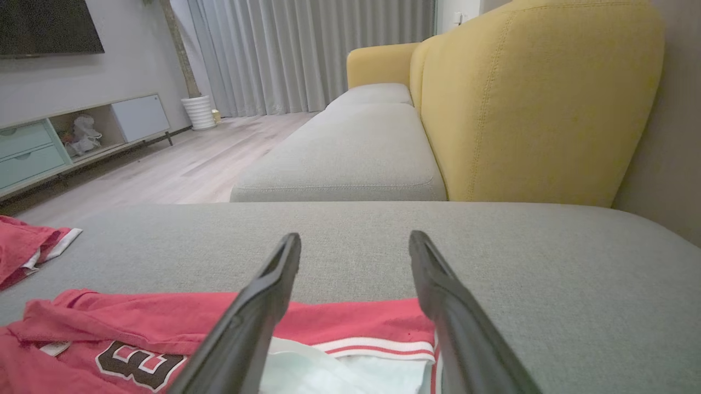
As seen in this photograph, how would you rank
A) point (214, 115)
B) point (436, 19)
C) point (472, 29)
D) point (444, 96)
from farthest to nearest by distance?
point (214, 115) > point (436, 19) > point (444, 96) > point (472, 29)

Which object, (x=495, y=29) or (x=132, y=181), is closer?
(x=495, y=29)

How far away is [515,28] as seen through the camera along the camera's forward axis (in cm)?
42.4

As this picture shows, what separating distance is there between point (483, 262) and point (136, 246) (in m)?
0.486

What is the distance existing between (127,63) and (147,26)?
54.2 cm

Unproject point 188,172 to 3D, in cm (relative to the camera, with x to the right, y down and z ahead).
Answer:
(-116.7, -33.8, 191.9)

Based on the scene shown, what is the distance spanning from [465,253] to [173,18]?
3967mm

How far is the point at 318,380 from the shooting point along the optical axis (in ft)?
0.617

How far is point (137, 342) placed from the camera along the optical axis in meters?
0.232

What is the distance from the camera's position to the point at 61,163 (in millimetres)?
1756

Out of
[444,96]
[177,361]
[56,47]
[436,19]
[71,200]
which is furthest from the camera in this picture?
[436,19]

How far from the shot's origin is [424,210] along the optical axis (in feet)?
1.416

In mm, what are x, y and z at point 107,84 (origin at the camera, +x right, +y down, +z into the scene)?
(-2250, -1243, 2380)

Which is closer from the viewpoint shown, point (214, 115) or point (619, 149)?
point (619, 149)

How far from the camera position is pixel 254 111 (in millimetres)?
3905

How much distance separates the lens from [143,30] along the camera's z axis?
8.850 feet

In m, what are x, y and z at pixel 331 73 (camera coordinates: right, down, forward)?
(-0.255, -1.917, 3.511)

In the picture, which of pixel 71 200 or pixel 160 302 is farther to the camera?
pixel 71 200

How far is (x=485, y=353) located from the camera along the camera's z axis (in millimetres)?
62

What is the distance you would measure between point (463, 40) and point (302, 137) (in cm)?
56.0

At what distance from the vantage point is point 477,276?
287mm

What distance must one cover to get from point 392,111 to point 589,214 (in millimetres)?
1000

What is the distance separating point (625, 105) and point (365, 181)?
1.594ft
